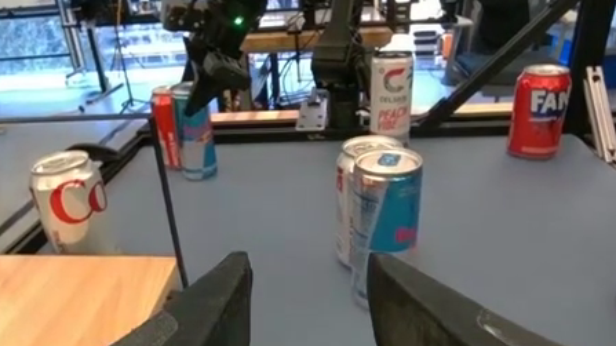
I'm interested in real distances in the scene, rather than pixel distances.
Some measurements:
If I drew a straight line from pixel 75,88 to pixel 200,328, how long would it be? Approximately 202.8 in.
Which sits closer to the camera, pixel 155,14 or pixel 356,97, in this frame? Pixel 356,97.
4 in — is pixel 200,328 closer than that to the camera? Answer yes or no. Yes.
hey which is further back, pixel 105,94 or pixel 419,247 Pixel 105,94.
Which would the camera see as farther away: pixel 75,88 or pixel 463,331? Pixel 75,88.
